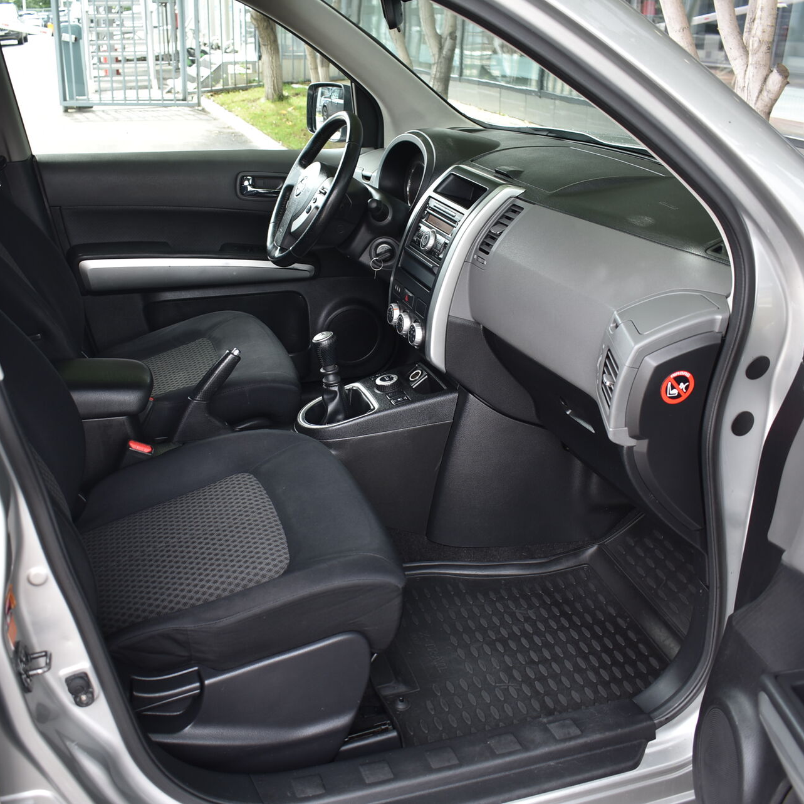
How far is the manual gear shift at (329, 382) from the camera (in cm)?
178.3
